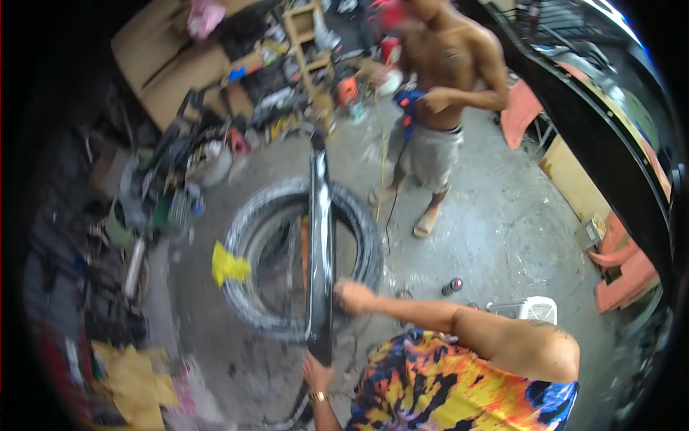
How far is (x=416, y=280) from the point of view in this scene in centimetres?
143.7

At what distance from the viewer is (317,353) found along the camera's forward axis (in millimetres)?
590

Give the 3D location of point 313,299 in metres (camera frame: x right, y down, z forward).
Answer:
(-0.119, 0.247, 0.652)

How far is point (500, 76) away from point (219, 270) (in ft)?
4.214

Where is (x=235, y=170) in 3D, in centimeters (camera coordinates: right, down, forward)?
(-145.2, -61.1, 241.2)

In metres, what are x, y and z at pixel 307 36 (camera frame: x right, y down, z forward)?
(-0.582, -2.408, 2.085)

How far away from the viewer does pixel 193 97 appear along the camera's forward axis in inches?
78.61

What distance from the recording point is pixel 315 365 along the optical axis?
22.01 inches

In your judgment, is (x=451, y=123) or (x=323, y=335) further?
(x=451, y=123)

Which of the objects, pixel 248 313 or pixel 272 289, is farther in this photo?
pixel 272 289

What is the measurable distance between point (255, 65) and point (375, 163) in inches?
61.38

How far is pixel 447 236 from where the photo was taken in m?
1.555

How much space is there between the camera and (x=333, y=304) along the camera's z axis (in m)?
0.641

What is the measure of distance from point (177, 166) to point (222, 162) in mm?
649

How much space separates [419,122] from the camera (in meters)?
0.890

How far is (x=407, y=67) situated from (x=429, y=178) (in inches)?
23.67

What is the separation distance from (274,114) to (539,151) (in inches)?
126.91

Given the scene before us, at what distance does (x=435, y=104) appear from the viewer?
0.659m

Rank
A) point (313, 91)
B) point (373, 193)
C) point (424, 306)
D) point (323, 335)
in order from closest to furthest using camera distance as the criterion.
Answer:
point (424, 306) → point (323, 335) → point (373, 193) → point (313, 91)

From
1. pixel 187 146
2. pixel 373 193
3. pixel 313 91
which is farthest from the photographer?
pixel 313 91

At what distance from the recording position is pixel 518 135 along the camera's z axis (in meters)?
1.710

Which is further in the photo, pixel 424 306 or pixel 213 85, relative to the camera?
pixel 213 85

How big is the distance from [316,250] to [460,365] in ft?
1.937
